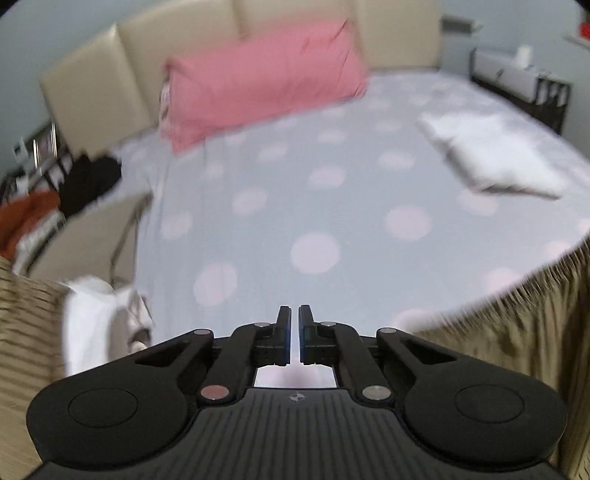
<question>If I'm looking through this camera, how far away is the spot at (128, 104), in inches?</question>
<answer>around 34.1 inches</answer>
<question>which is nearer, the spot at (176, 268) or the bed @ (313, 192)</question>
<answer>the spot at (176, 268)</answer>
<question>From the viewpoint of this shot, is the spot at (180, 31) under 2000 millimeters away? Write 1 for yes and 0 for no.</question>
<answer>1</answer>
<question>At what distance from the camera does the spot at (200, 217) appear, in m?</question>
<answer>around 0.447 meters</answer>
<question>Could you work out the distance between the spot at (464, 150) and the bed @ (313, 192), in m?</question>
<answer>around 0.282 meters</answer>
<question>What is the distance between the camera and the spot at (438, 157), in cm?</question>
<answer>around 46.2 centimeters</answer>
